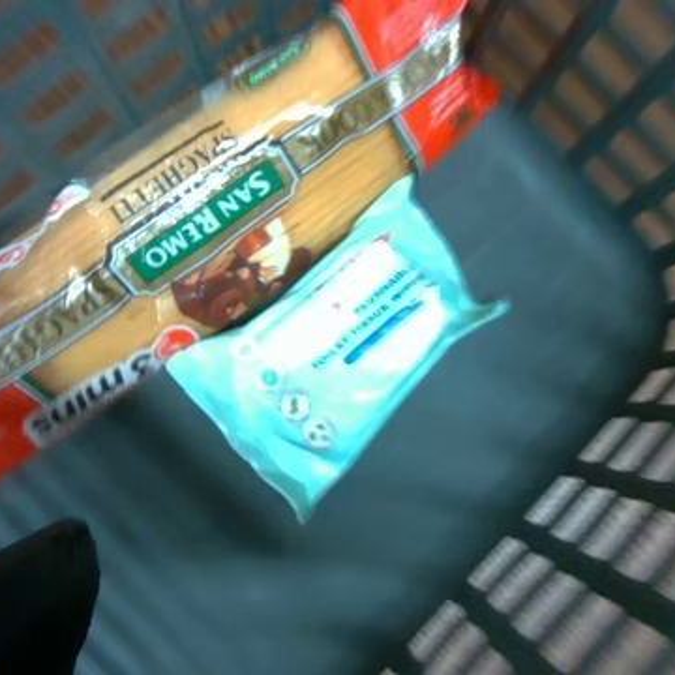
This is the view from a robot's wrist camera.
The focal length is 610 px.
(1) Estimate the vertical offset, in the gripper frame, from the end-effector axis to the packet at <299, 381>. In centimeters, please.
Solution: 5.6 down
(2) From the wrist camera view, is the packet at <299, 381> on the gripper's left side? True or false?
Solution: true
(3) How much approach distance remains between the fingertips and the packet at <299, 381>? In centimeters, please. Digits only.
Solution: 15.1
